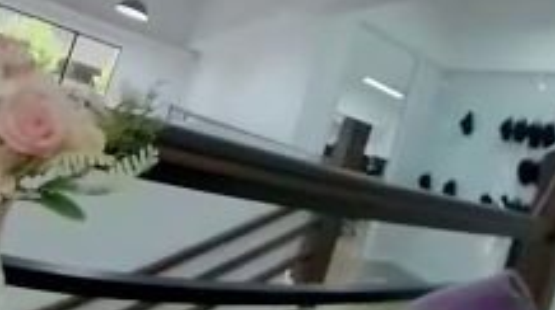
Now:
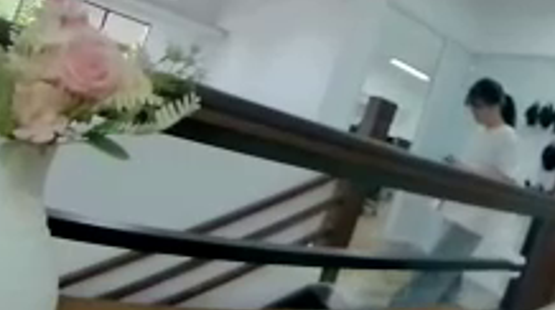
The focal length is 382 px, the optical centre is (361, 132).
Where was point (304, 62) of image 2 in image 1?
[276, 83]
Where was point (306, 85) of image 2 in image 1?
[280, 106]
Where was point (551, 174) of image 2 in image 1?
[527, 188]
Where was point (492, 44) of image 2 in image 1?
[465, 60]
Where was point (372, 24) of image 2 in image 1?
[345, 44]
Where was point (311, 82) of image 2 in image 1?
[285, 103]
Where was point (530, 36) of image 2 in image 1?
[502, 52]
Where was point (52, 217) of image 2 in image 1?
[13, 266]
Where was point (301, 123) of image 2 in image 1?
[272, 158]
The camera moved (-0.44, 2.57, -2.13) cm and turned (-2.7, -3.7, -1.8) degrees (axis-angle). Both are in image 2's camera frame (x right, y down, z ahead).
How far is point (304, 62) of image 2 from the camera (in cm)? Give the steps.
Match in image 1: (276, 83)
Lens distortion: small
Without the rotation = (276, 83) rotated by (2.7, 3.7, 1.8) degrees = (303, 63)
Shift in x = 303 - 304 = -1 px, too small to triangulate
Depth ≈ 372.8 cm
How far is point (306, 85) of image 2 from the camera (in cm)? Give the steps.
Match in image 1: (280, 106)
Lens distortion: small
Without the rotation = (280, 106) rotated by (2.7, 3.7, 1.8) degrees = (306, 86)
Shift in y = 86 - 85 = 1 px, too small to triangulate
Depth ≈ 363.2 cm
